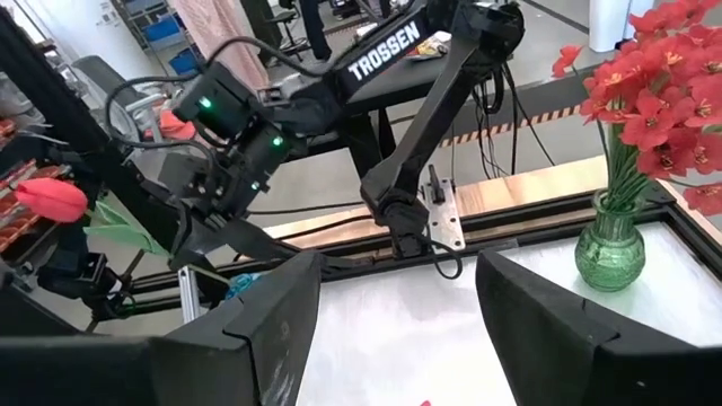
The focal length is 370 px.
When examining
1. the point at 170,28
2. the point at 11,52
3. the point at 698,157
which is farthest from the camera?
the point at 170,28

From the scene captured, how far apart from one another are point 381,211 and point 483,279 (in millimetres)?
417

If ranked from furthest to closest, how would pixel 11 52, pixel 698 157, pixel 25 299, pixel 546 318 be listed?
pixel 25 299
pixel 11 52
pixel 698 157
pixel 546 318

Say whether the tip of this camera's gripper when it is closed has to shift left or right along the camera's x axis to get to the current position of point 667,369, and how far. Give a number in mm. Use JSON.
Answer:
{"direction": "right", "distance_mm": 27}

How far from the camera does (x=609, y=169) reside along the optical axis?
0.375 metres

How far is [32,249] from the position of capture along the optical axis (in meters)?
2.847

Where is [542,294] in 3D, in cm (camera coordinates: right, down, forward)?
(3.6, 1.8, 7.4)

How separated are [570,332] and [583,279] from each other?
486 mm

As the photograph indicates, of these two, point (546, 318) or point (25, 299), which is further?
point (25, 299)

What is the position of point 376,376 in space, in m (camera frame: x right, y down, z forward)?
(0.014, 0.220, 0.464)

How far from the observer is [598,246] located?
431 mm

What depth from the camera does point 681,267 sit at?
0.453 meters

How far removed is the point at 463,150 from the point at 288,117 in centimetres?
198.4

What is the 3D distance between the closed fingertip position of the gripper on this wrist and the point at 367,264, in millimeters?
491

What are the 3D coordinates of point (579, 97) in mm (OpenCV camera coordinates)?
(1411, -709, 2373)

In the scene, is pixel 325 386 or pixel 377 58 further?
pixel 325 386

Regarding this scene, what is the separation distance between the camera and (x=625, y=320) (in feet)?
0.210

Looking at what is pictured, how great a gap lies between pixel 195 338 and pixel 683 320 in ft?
1.749

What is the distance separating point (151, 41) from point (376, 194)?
5.063 m

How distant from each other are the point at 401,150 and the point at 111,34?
4.249 metres

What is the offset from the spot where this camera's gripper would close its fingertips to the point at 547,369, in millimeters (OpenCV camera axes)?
(25, 13, -39)

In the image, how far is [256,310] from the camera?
0.067m

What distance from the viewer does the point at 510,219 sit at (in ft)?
1.913

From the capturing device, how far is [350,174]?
8.207 ft

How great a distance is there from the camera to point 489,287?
93 mm

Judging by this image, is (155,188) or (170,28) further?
(170,28)

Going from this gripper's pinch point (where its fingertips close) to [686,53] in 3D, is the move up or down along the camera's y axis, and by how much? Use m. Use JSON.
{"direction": "up", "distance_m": 0.130}
